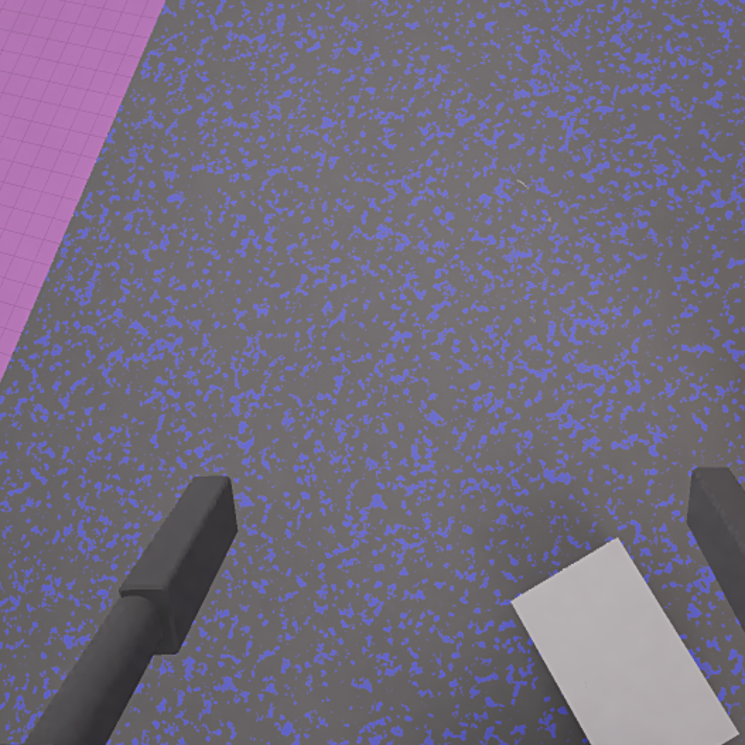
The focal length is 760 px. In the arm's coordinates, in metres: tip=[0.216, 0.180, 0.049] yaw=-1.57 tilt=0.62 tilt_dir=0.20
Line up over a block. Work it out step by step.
Block: pixel (622, 663)
Going straight down, the gripper lands at: (512, 527)
Gap right in the picture ≈ 0.033 m
Gap up in the picture ≈ -0.040 m
Picture right, in the arm's axes = (cos(yaw), sin(yaw)) = (cos(-1.57), sin(-1.57)) = (0.001, -1.000)
Picture up, in the arm's axes = (-sin(yaw), cos(yaw)) = (1.000, 0.001)
Move = gap right * picture right + gap up * picture up = 0.033 * (0.001, -1.000) + (-0.040) * (1.000, 0.001) = (-0.040, -0.033) m
New position = tip + move = (0.216, 0.180) + (-0.040, -0.033) = (0.176, 0.147) m
Distance to move = sqrt((-0.040)^2 + (-0.033)^2) = 0.052 m
Already lined up (within 0.02 m)? 0.052 >= 0.02, so no
